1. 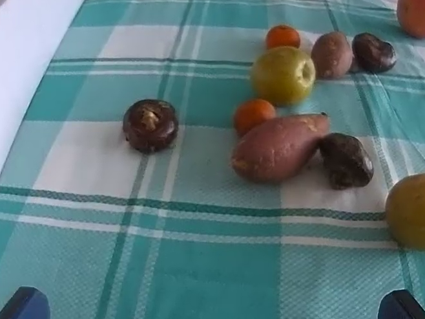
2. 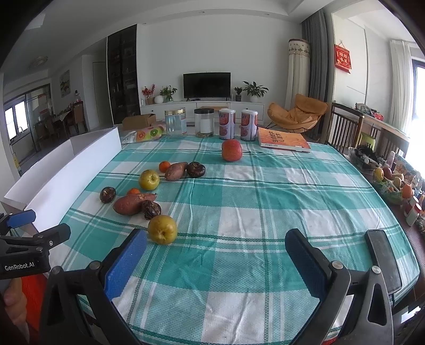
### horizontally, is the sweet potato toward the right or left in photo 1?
Right.

